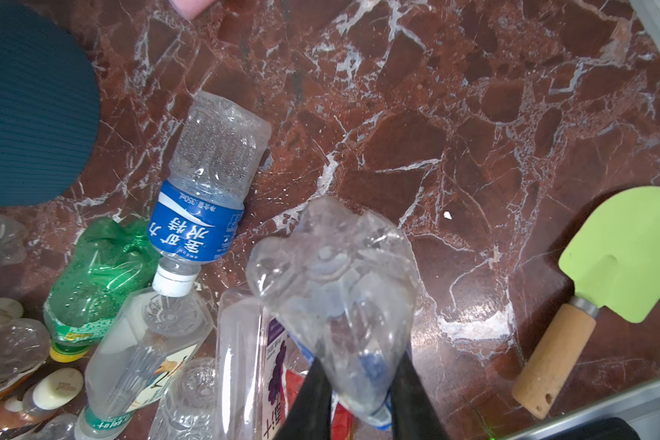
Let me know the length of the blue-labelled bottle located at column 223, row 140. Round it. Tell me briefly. At its longest, the blue-labelled bottle located at column 223, row 140 measures roughly 16 cm.
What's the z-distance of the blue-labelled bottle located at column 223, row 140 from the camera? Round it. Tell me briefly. The depth of the blue-labelled bottle located at column 223, row 140 is 20 cm.
